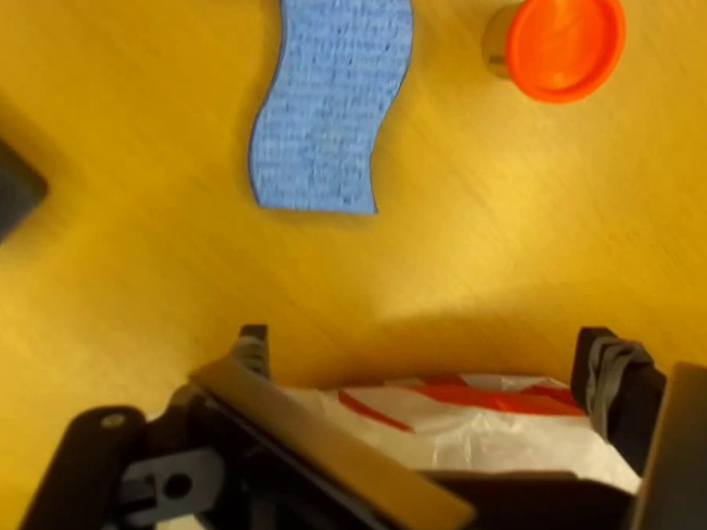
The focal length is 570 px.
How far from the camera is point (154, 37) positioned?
0.277 metres

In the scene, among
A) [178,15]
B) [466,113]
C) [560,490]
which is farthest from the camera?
[466,113]

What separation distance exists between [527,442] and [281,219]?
0.177 metres

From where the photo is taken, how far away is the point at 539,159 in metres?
0.327

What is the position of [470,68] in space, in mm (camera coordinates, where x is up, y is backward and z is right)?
(103, -304, 61)

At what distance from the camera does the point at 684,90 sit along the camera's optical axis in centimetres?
32.3

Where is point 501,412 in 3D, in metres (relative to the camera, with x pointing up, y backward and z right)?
(-0.078, -0.309, 0.078)

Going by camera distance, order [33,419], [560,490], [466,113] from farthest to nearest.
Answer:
[33,419] > [466,113] > [560,490]

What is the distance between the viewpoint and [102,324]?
0.329m

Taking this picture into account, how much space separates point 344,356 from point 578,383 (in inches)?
8.08

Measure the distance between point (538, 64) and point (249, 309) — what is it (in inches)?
7.87

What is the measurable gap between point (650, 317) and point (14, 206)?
1.226 feet

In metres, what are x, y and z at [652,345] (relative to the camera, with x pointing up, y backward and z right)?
(-0.052, -0.383, 0.192)

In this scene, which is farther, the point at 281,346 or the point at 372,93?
the point at 281,346

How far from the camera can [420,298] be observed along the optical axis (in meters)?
0.350

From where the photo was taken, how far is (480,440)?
11.92 inches

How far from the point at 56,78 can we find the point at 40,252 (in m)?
0.096

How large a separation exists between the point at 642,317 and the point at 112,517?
1.203ft

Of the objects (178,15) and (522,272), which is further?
(522,272)

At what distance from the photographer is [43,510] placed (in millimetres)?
77

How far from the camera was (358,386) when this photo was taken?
1.201 ft

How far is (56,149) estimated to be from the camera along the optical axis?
0.290 metres

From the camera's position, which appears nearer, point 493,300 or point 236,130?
point 236,130
